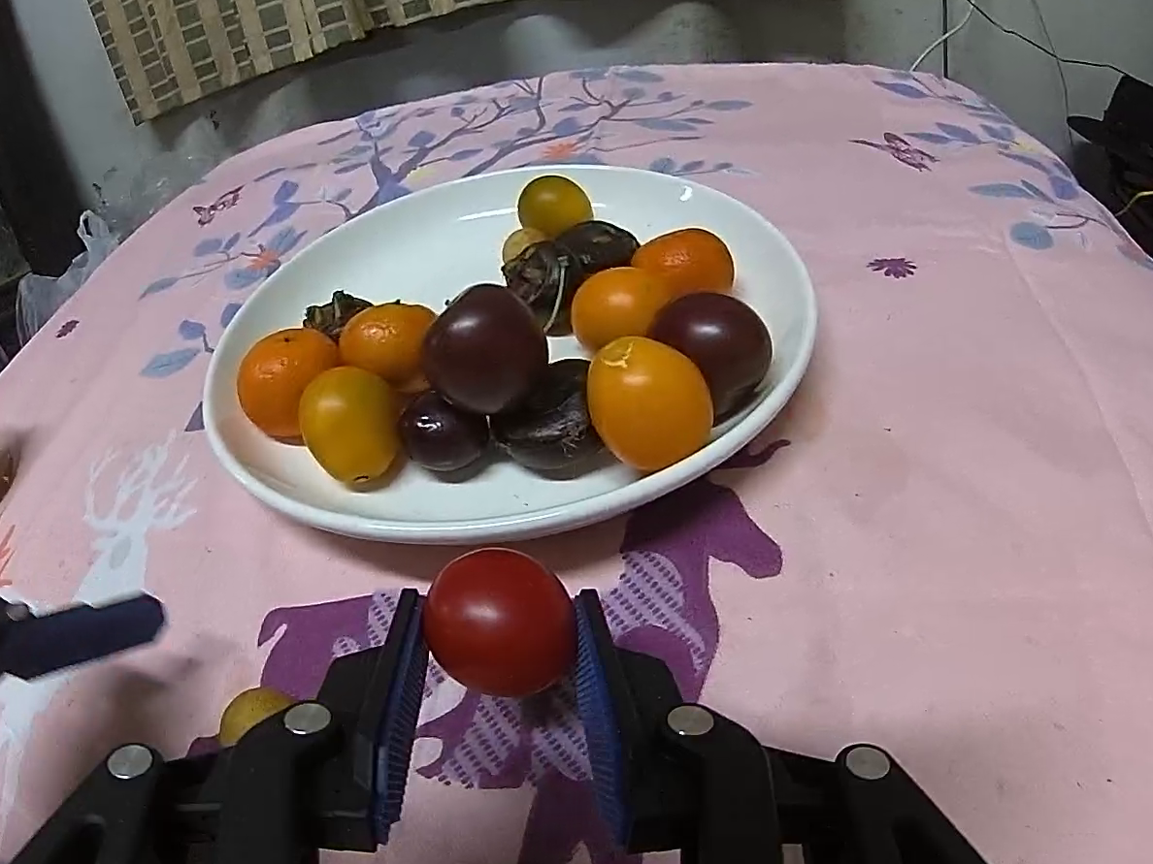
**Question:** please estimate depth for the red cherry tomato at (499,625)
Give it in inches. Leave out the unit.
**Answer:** 4.2

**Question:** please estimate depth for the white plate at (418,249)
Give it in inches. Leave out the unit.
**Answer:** 12.5

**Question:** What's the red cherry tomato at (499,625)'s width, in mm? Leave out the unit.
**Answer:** 30

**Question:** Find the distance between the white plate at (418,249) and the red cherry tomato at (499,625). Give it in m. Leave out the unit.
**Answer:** 0.261

